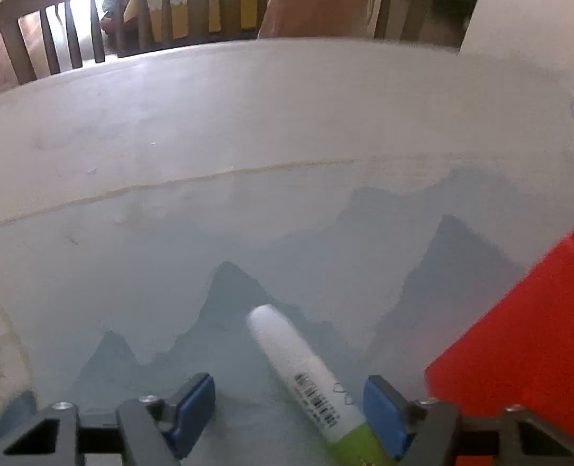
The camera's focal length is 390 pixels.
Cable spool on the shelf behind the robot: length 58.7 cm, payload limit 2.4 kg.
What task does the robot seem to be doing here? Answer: It looks like the gripper is about to pick up, or is handling, the white and green marker-like object.
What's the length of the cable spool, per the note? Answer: The note gives the cable spool's length as 58.7 cm.
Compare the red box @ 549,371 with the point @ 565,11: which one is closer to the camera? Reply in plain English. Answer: The red box is closer.
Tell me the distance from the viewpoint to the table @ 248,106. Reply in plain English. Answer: The table @ 248,106 sits about 0.273 m away.
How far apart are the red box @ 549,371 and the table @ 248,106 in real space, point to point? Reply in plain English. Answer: Approximately 0.249 m.
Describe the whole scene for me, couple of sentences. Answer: A pale tabletop fills most of the view, with a white and green marker-like object lying near the gripper's dark fingers at the bottom. A plain red object sits at the right edge, and blurry slatted shapes, possibly chairs, are visible beyond the far edge of the table.
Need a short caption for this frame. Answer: Gripper over marker on pale table
